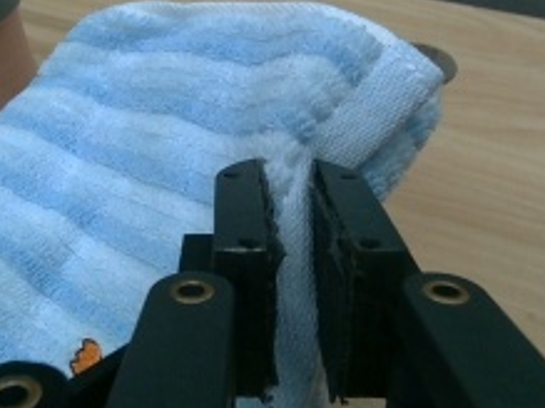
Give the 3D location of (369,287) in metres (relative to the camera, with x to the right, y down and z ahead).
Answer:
(0.014, 0.012, 0.078)

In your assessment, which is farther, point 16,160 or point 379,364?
point 16,160

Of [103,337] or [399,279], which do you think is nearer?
[399,279]

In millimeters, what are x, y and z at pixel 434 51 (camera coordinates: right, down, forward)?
(105, -101, 356)

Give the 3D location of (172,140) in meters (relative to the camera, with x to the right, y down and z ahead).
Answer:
(-0.026, -0.017, 0.141)

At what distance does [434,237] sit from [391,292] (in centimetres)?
19.1

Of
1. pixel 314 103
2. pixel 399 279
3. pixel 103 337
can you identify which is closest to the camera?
pixel 399 279

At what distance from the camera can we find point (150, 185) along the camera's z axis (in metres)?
0.132

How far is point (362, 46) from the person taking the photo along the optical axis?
137mm

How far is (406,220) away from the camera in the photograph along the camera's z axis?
0.266 meters

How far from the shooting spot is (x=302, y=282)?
0.099 meters

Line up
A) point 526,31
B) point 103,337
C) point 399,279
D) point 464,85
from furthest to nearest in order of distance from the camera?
point 526,31 > point 464,85 > point 103,337 > point 399,279

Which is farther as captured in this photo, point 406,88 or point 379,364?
point 406,88

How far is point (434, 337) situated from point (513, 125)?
0.911ft

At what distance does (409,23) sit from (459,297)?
1.132 feet

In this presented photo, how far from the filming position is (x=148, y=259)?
0.377ft

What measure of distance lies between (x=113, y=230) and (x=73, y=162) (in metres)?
0.032

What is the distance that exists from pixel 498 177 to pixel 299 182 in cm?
20.2

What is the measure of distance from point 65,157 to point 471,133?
9.13 inches

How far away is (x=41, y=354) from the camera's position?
0.338ft

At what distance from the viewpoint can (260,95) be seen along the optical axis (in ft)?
0.453

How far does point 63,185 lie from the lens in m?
0.139

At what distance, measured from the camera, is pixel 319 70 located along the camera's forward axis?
13.2 cm
